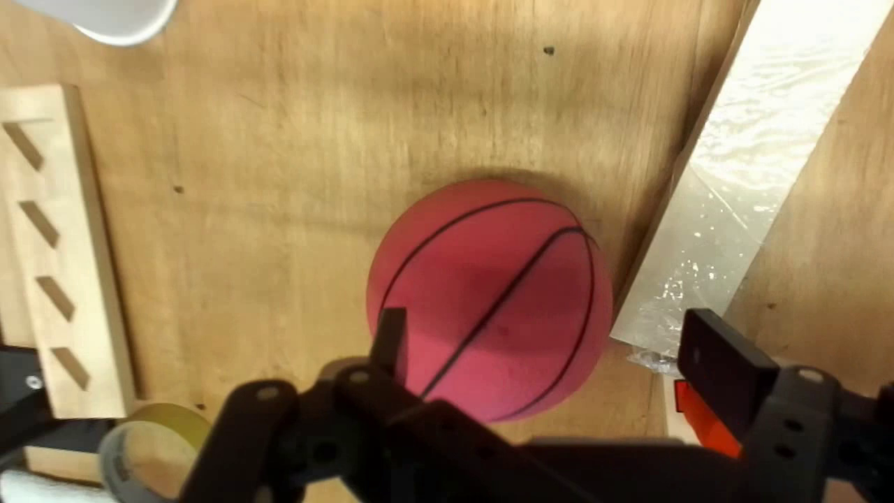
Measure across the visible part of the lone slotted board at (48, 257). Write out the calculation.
Physical size: about 21.7 cm
Opposite edges: (15, 87), (79, 418)
Apparent size = sqrt((79 - 15)^2 + (418 - 87)^2) = 337 px
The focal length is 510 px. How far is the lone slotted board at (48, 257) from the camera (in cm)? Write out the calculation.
Depth = focal length * physical size / apparent size = 510 * 21.7 / 337 = 32.8 cm
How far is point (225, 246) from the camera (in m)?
0.332
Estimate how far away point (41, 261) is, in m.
0.332
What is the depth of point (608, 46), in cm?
27.8
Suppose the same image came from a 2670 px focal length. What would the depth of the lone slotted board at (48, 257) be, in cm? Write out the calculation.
Depth = focal length * physical size / apparent size = 2670 * 21.7 / 337 = 171.9 cm
